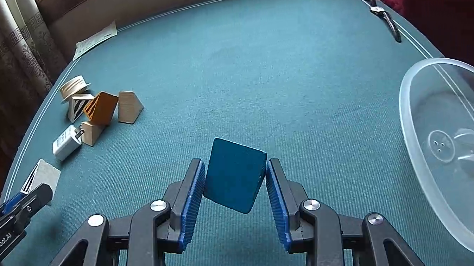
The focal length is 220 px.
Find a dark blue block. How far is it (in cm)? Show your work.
Location: (234, 173)
Endpoints: (207, 168), (261, 185)
Size in pixels = sqrt((261 - 207)^2 + (185 - 168)^2) = 57 px
Actual size ≈ 3.0 cm
Depth = focal length * actual size / size in pixels = 220 * 3.0 / 57 = 11.6 cm
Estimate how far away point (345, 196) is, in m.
0.14
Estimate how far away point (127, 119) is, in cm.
24.6
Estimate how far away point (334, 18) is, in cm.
32.4
